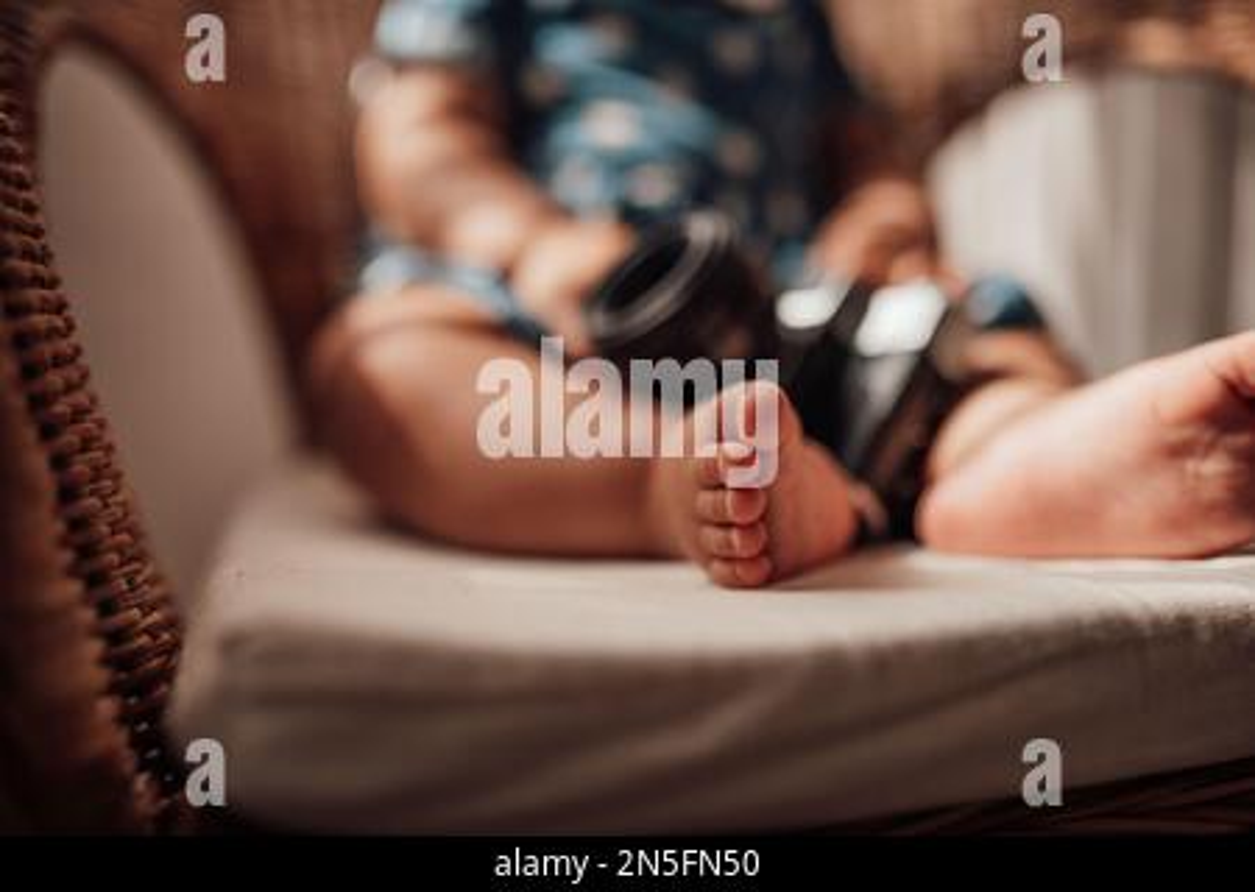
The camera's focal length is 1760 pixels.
Need depth of the black camera at (815,344) from the camera. Report lengths in cm. A rough figure will do.
66
Need depth of the camera lens at (684,299) from the camera. Report lengths in cm. A rough figure will do.
61
Need depth of pixel (944,45) from the camera. Report lengths in cm. A rough figure will do.
93
Need depth of pixel (1013,255) from the camera. Report lengths in cm. A rough figure will do.
81
Need depth of pixel (1245,519) from the camera. Report lengths in cm. A rough figure will do.
54
Need depth of pixel (787,360) from the camera. Report lengths in cm. A rough figure will do.
66
